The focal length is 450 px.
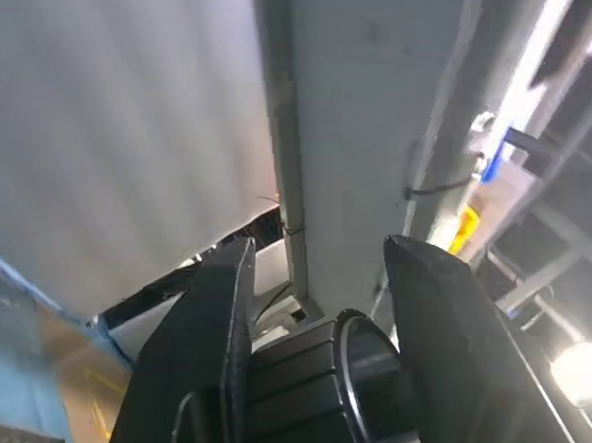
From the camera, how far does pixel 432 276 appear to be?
8.0 cm

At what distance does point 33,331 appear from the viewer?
58.3 cm

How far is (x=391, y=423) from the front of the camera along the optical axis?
8.6cm

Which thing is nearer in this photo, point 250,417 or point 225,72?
point 250,417

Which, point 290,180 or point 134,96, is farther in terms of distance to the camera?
point 290,180

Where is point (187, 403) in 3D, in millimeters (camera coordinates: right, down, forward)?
(-14, 24, 59)

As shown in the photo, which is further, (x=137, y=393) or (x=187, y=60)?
(x=187, y=60)

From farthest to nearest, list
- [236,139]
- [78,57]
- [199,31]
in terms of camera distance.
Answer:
[236,139] > [199,31] > [78,57]

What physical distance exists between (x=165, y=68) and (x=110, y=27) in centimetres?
9.0

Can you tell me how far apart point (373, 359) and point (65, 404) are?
1.901ft

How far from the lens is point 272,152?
76.8 cm

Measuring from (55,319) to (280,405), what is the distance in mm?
734

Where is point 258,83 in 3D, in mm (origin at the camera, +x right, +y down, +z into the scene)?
(-57, -207, 663)

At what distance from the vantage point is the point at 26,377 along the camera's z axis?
0.488m

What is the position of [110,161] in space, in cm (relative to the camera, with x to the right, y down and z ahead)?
(-24.8, -8.0, 57.8)

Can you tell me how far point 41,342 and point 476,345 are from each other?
2.159 feet

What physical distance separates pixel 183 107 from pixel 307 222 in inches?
13.83

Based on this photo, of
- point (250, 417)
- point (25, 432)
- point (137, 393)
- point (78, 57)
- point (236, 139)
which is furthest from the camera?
point (236, 139)

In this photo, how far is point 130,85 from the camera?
53.2 cm

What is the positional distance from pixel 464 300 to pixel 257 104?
0.649 meters

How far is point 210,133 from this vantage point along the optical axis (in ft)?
2.189

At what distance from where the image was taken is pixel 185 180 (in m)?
0.694

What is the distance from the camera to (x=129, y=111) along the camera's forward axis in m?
0.553
